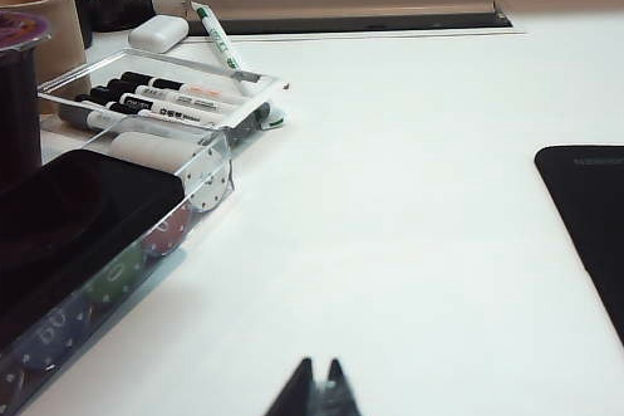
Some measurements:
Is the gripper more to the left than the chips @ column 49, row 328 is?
No.
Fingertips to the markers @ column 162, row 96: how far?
Approximately 401 millimetres.
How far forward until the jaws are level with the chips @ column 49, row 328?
Approximately 111 millimetres.
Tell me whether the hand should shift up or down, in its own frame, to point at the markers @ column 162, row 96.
Down.
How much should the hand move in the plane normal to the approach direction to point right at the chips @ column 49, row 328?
129 millimetres left / 104 millimetres down.
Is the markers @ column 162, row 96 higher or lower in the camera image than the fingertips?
Higher.
